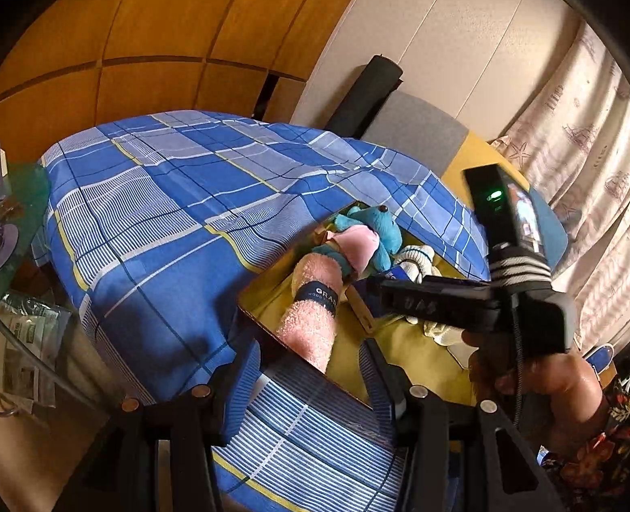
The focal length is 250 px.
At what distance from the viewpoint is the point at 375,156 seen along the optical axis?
2.641 ft

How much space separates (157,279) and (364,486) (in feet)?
0.811

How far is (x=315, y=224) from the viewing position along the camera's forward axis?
1.160 feet

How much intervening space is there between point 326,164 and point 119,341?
21.51 inches

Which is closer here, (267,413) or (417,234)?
(267,413)

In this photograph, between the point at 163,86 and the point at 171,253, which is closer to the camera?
the point at 171,253

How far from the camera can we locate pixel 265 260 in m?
0.265

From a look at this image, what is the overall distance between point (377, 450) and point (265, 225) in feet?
0.906

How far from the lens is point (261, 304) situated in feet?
0.700

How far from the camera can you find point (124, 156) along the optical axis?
304 millimetres

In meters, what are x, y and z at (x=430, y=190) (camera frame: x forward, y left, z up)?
(0.677, -0.347, 0.203)

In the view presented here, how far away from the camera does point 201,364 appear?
0.157 m

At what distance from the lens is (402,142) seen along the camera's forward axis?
94.0cm

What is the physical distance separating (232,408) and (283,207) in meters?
0.308

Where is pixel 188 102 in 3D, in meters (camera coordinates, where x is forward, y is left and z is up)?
(0.659, 0.428, 0.544)

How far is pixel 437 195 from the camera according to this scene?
677 millimetres

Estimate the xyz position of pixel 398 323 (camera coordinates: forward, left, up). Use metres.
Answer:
(0.269, -0.097, -0.076)

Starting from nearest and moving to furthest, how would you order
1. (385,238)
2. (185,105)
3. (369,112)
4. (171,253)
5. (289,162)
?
1. (171,253)
2. (385,238)
3. (289,162)
4. (185,105)
5. (369,112)

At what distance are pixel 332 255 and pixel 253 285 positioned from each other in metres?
0.121

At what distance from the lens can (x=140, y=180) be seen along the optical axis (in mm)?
276

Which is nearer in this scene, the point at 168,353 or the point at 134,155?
the point at 168,353

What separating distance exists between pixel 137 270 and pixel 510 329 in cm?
28.3

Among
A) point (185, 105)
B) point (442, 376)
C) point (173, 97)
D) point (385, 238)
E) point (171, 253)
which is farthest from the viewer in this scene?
point (185, 105)
